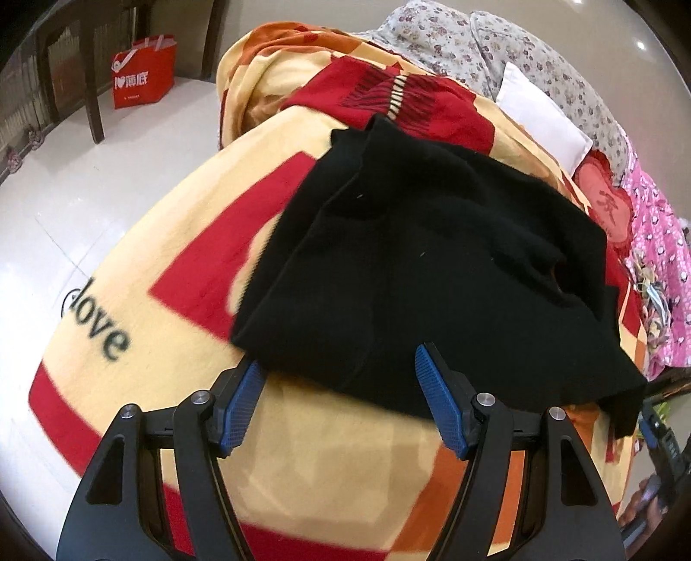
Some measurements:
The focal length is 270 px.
From the lens, the spot at [149, 236] is about 13 cm away.
The spot at [372, 242] lies at roughly 15 cm from the camera.
Of the spot at [530, 357] and the spot at [219, 431], the one farther from the camera is the spot at [530, 357].
The depth of the spot at [231, 82] is 30 cm.
Between the spot at [356, 288] and the spot at [412, 130], the lens is nearest to the spot at [356, 288].
